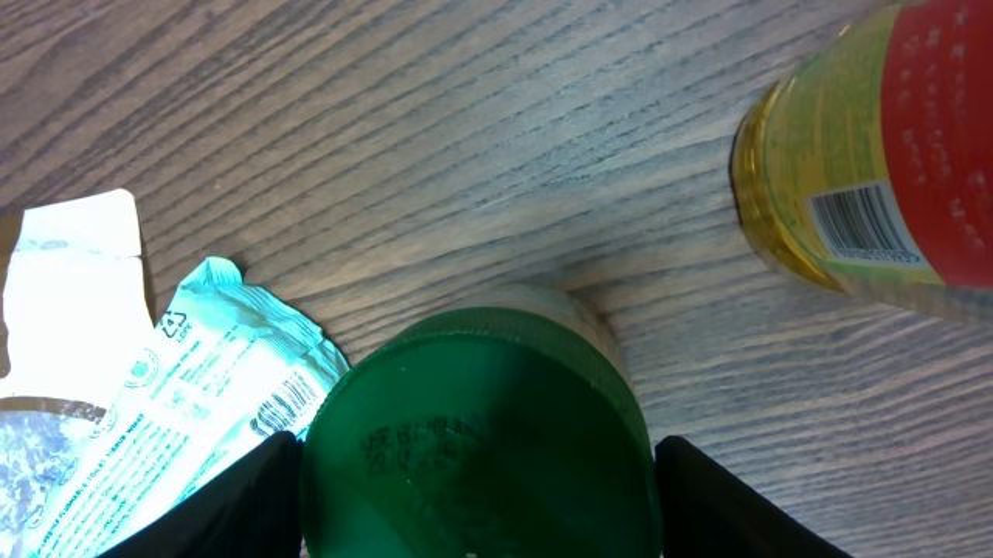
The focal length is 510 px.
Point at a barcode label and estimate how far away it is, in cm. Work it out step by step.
Pixel: (290, 403)
Edges: (260, 437), (311, 386)
Size in the image = sqrt((311 - 260)^2 + (437 - 386)^2) = 72 px
Actual size ≈ 2.3 cm
Distance from the camera = focal length * actual size / size in the image = 510 * 2.3 / 72 = 16.3 cm
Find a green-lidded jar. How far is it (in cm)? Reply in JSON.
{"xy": [477, 450], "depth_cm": 8.2}
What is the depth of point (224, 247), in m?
0.185
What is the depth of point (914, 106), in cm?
7.2
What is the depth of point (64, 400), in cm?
18.2
